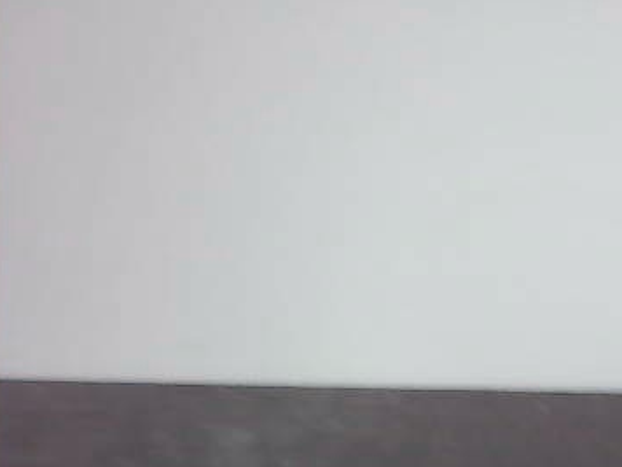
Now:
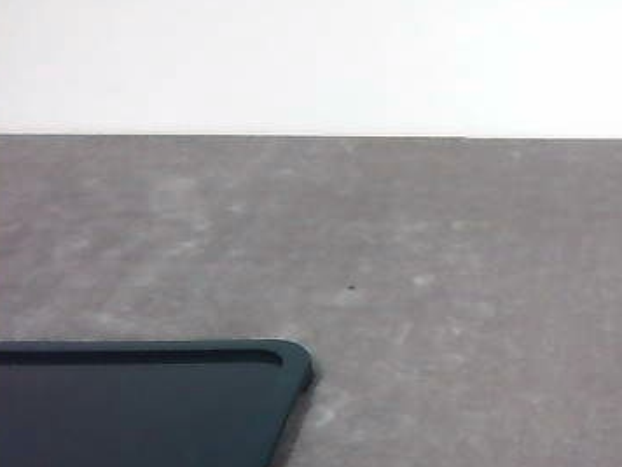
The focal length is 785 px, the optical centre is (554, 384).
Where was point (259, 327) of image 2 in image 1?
out of view
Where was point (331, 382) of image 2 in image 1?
out of view
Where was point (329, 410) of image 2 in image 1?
out of view
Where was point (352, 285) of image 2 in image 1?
out of view
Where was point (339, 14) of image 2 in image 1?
[393, 291]
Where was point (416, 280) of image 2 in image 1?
out of view
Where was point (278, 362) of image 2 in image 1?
out of view
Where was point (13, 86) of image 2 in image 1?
[100, 343]
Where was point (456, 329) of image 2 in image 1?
out of view
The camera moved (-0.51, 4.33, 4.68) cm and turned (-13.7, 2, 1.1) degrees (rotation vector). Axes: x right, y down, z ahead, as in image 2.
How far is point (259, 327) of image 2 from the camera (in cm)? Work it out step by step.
Match in image 1: out of view, so can't triangulate
Depth ≈ 40.9 cm
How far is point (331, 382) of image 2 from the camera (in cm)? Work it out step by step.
Match in image 1: out of view, so can't triangulate
Depth ≈ 37.0 cm
